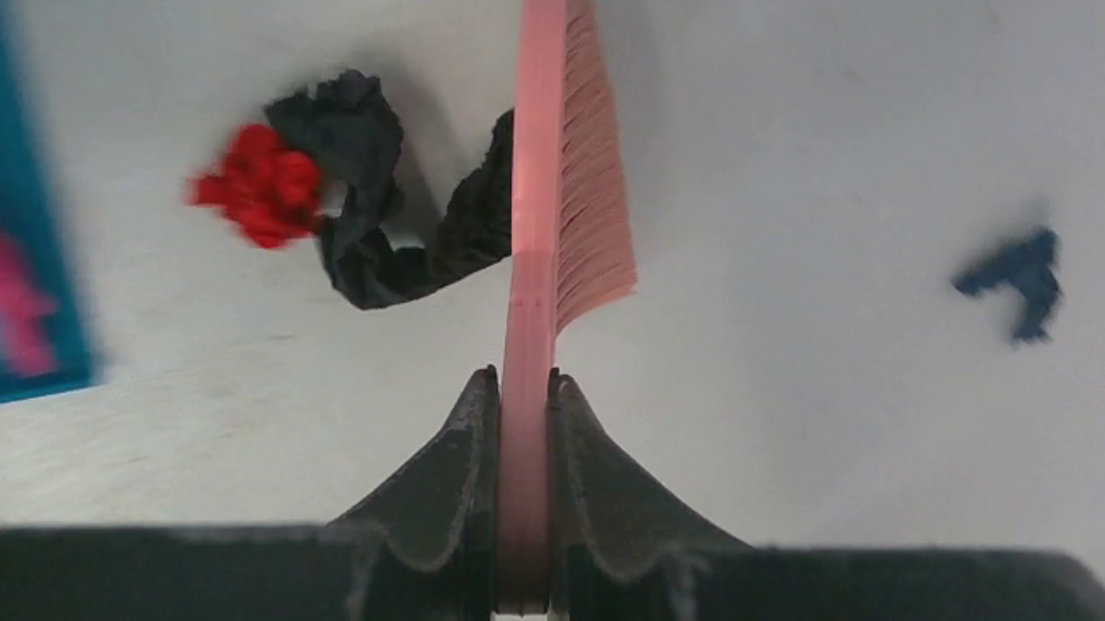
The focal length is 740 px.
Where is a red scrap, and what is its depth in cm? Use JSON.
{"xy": [260, 189], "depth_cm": 20.5}
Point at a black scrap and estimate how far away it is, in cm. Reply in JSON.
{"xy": [374, 220], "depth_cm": 22.8}
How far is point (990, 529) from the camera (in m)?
0.44
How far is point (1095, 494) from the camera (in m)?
0.46
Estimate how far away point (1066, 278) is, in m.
0.37
